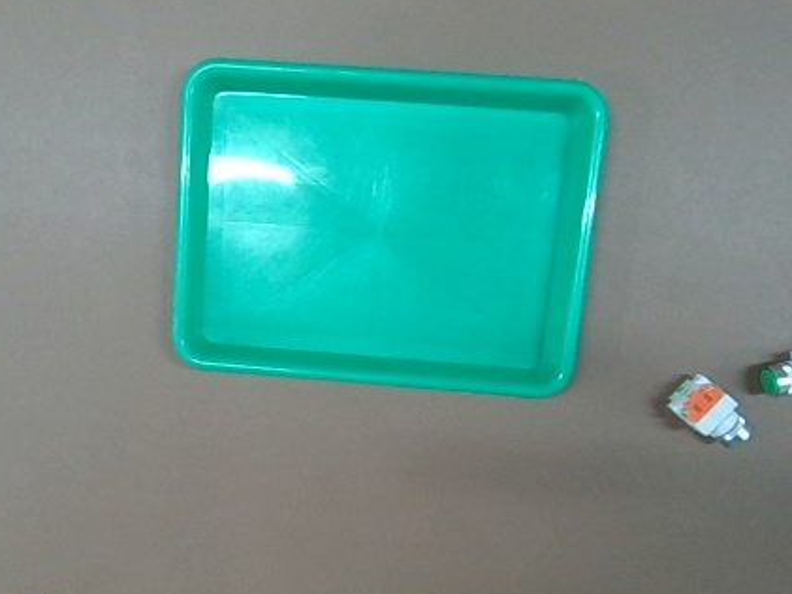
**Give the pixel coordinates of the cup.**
No cup in view, so I can't say.

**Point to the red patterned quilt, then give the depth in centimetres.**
No red patterned quilt in view, so I can't say.

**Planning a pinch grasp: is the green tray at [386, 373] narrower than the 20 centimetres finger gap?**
No.

